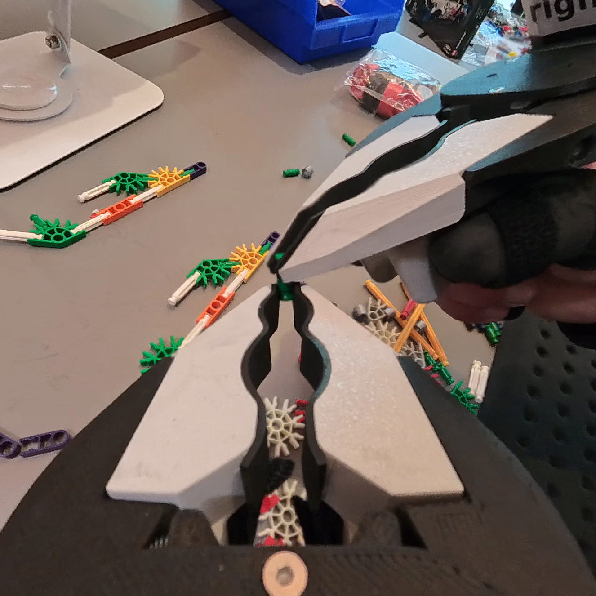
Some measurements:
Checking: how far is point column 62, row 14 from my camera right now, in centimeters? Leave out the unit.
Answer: 35.3
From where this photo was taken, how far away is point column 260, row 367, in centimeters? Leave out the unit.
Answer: 10.3
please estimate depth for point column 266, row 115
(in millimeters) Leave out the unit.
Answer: 434
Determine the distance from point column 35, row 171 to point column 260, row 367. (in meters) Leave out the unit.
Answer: 0.307
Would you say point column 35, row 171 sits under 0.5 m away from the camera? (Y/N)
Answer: Y
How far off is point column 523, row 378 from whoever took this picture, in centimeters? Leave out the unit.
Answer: 27.9
